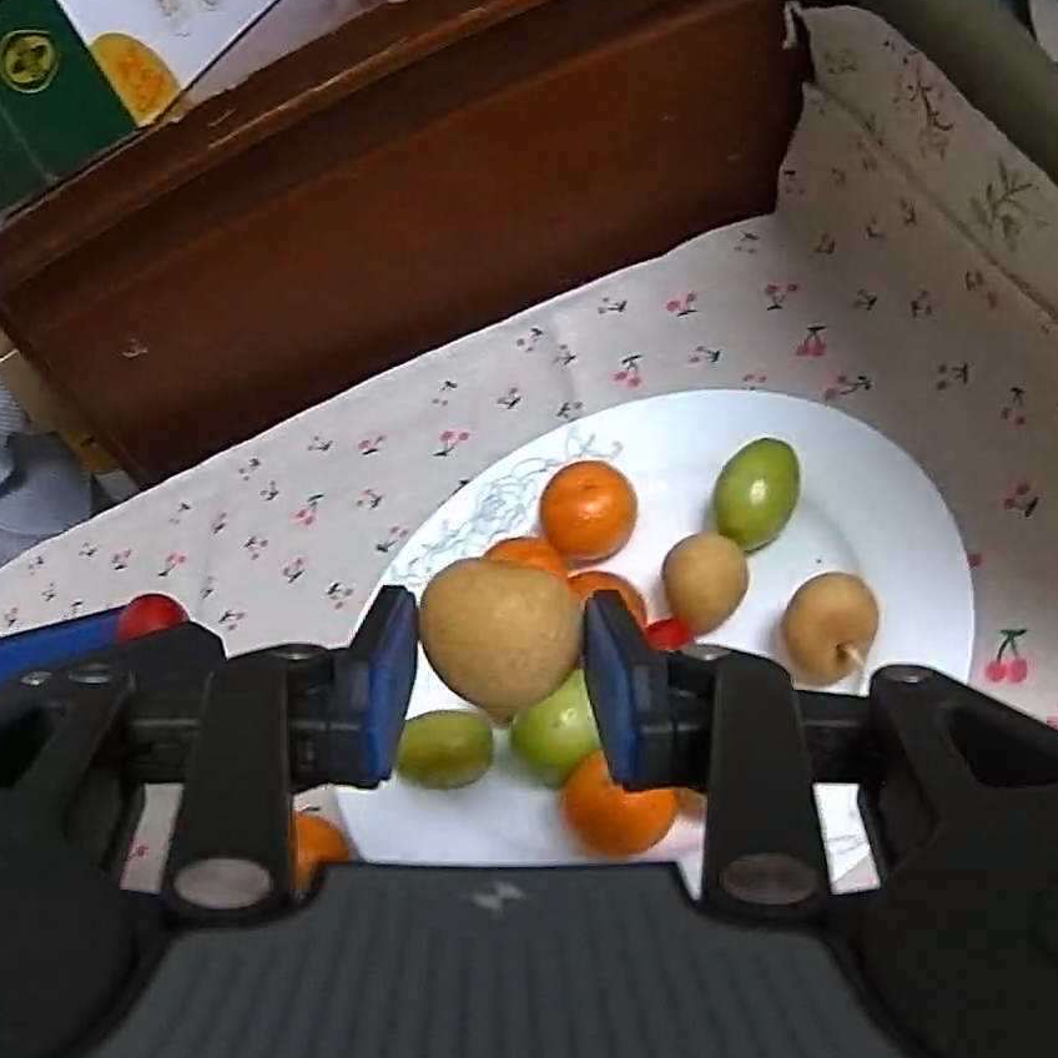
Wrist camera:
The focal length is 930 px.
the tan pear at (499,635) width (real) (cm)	2.6
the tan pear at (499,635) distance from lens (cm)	14.0
